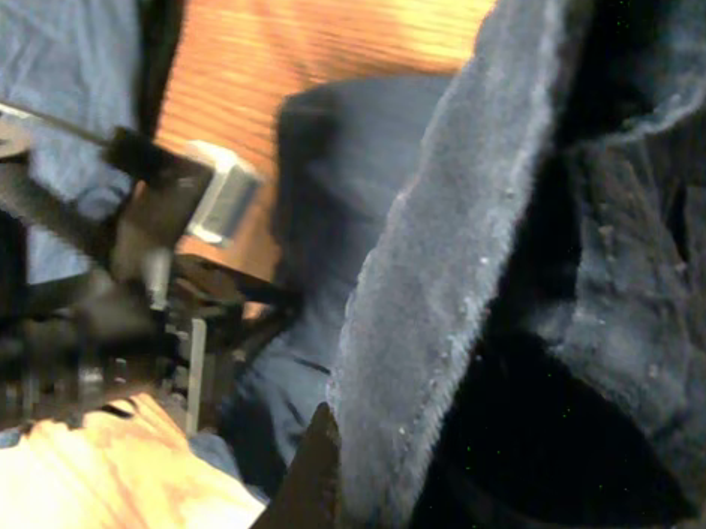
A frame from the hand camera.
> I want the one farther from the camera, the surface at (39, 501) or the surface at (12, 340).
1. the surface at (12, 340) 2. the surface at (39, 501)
2. the surface at (39, 501)
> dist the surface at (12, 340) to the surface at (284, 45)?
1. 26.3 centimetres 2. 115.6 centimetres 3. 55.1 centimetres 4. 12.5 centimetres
1. 26.3 centimetres
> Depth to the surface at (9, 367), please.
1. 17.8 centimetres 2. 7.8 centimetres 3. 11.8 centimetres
1. 17.8 centimetres
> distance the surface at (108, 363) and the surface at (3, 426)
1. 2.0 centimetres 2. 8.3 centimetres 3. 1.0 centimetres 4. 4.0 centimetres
4. 4.0 centimetres
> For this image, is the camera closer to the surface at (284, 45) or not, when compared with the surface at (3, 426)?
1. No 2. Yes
1. No
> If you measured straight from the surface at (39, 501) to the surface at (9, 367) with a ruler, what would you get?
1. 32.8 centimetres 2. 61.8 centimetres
1. 32.8 centimetres
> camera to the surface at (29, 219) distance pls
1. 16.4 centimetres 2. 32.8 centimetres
1. 16.4 centimetres
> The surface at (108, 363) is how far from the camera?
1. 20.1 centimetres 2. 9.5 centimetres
1. 20.1 centimetres
